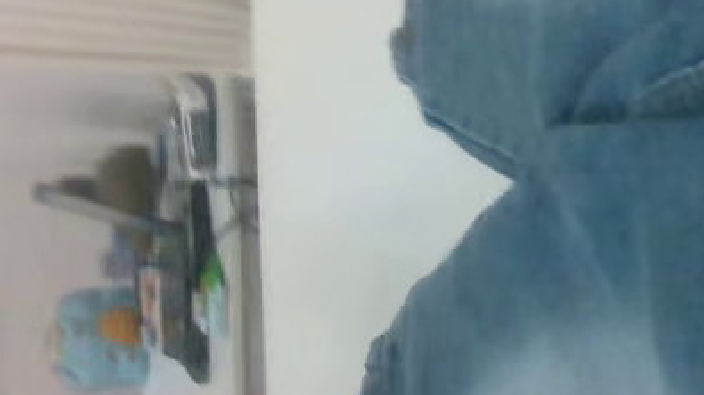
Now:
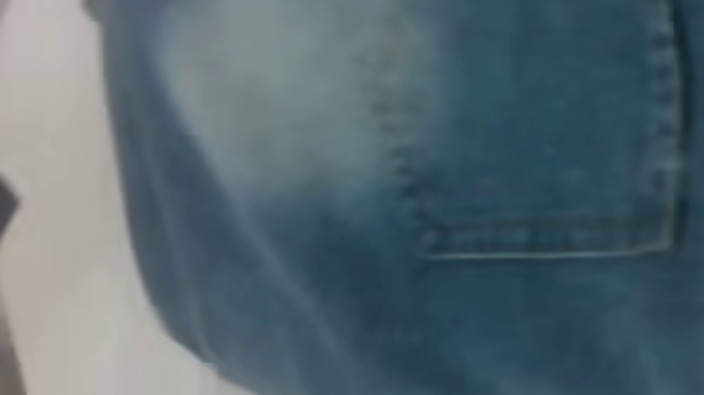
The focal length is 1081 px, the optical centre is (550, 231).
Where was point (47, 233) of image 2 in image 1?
[300, 14]
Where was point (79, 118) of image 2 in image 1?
out of view
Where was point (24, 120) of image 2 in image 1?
out of view
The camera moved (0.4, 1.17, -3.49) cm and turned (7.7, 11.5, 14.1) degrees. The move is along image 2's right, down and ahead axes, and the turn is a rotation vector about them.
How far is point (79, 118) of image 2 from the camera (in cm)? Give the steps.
Same point in image 1: out of view, so can't triangulate
Depth ≈ 70.1 cm
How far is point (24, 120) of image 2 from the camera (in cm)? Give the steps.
Same point in image 1: out of view, so can't triangulate
Depth ≈ 78.8 cm
